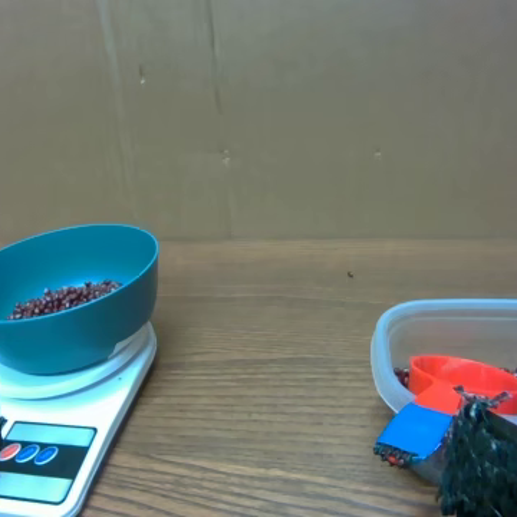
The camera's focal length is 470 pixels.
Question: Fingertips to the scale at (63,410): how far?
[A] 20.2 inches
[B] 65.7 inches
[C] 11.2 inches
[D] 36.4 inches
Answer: C

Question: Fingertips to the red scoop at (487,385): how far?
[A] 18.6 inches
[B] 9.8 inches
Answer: B

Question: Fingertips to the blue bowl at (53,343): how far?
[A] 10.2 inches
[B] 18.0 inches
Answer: A

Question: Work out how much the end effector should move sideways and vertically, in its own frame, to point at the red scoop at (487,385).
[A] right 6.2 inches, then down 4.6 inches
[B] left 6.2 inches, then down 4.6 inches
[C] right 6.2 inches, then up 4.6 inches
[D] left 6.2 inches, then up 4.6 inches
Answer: A

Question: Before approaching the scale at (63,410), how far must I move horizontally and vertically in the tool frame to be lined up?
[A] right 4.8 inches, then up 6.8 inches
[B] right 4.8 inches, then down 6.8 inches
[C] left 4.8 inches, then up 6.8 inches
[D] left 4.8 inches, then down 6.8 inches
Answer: D

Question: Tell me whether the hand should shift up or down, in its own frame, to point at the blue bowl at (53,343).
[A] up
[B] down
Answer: B

